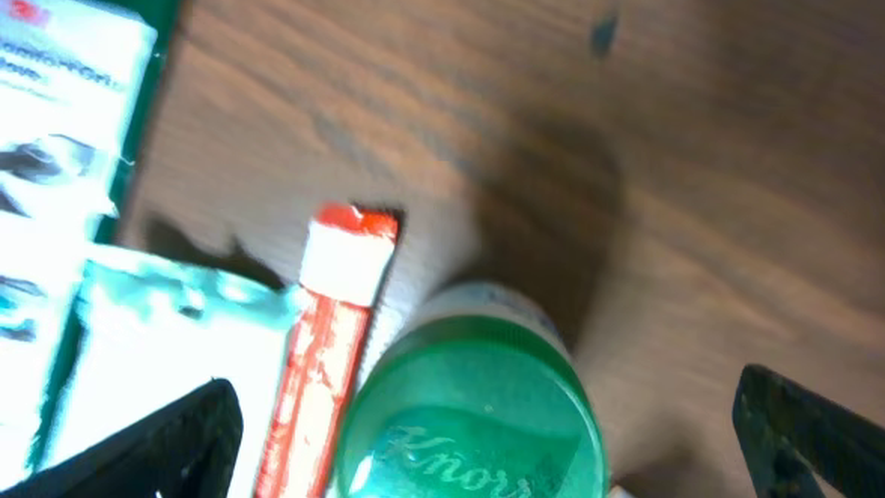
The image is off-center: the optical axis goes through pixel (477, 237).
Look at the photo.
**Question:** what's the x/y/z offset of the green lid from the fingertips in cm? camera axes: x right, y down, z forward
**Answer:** (-0.1, 1.1, 1.8)

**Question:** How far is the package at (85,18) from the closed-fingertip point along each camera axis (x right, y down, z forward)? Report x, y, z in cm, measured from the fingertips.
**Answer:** (-15.1, -11.9, 9.1)

